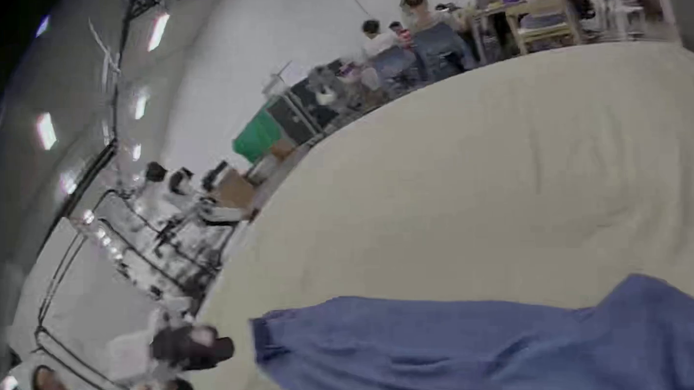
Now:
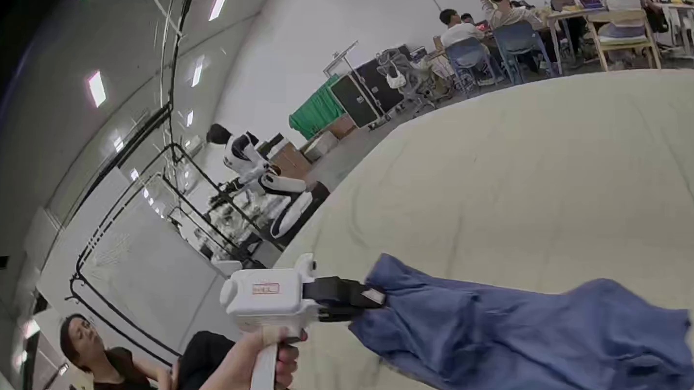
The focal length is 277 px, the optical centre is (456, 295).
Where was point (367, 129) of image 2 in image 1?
[306, 147]
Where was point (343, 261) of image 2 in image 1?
[243, 292]
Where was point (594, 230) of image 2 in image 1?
[419, 233]
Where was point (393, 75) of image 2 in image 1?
[322, 91]
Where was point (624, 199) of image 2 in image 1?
[459, 191]
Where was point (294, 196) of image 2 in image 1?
[233, 225]
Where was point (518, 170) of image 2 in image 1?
[378, 181]
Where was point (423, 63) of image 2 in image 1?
[351, 77]
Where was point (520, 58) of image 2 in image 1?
[445, 60]
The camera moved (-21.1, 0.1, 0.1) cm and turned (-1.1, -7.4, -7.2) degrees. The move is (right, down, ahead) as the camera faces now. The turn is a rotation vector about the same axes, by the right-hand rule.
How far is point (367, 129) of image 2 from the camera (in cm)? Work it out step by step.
In image 1: (306, 147)
Lens distortion: too large to triangulate
Estimated depth ≈ 523.7 cm
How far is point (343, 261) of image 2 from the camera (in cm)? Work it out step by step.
In image 1: (243, 292)
Lens distortion: too large to triangulate
Estimated depth ≈ 72.2 cm
